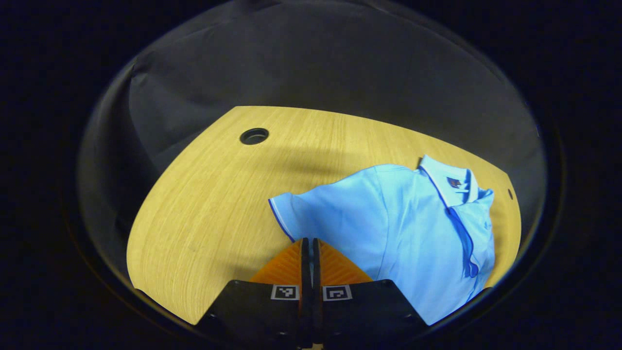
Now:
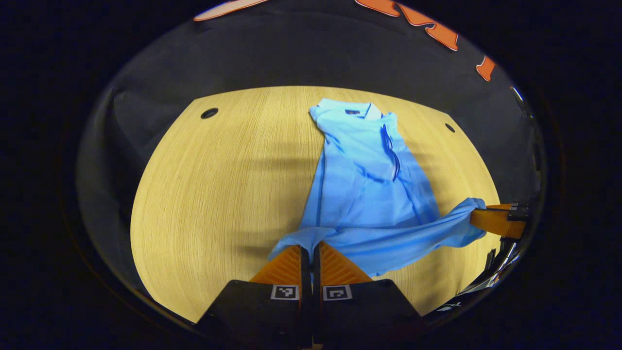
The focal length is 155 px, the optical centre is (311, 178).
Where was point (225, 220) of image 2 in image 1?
hidden
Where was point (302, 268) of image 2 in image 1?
on the gripper
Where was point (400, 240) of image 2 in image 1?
out of view
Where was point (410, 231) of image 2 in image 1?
out of view
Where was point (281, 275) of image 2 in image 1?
on the gripper
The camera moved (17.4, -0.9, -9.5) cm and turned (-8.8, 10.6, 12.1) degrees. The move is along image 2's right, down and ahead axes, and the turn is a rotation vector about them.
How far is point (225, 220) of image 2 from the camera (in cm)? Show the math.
Match in image 1: hidden, so can't triangulate
Depth by eye: about 19.4 cm
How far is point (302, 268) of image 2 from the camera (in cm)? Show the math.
Match in image 1: it moves with the camera, so can't triangulate
Depth by eye: about 9.4 cm
